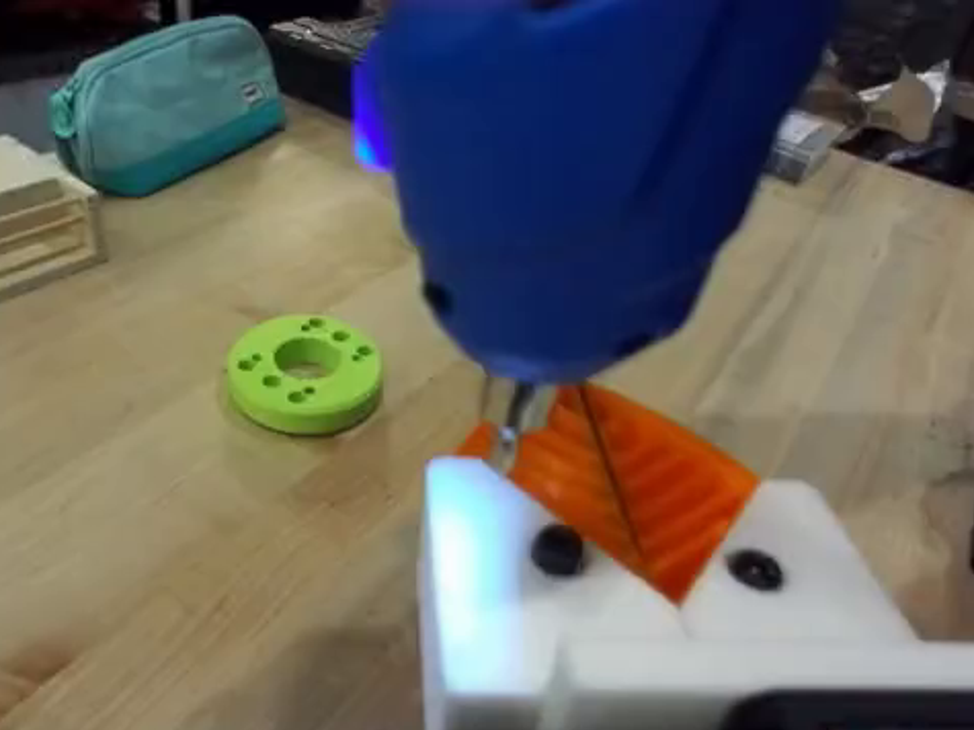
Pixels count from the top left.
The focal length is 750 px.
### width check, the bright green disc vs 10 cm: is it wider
nope

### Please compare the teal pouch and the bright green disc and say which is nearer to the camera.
the bright green disc

